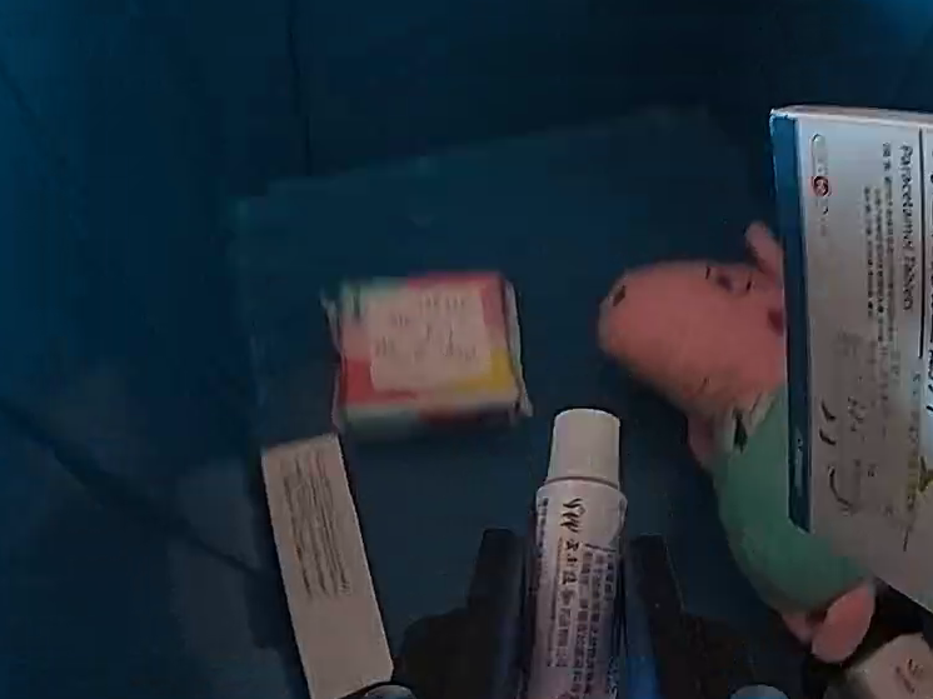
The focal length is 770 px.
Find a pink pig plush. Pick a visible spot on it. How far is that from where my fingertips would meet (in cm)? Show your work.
Where the fingertips would meet: pixel (563, 562), depth ~ 13.1 cm
Pink pig plush: pixel (695, 331), depth ~ 30.8 cm
Forward = object depth - fingertip depth = 30.8 - 13.1 = 17.7 cm
Right of the fingertips ~ 5.3 cm
Down from the fingertips ~ -4.7 cm
Total distance = sqrt(forward**2 + right**2 + down**2) = sqrt(17.7**2 + 5.3**2 + (-4.7)**2) = 19.1 cm
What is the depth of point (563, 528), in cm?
11.8
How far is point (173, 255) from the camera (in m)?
0.305
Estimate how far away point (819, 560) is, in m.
0.268
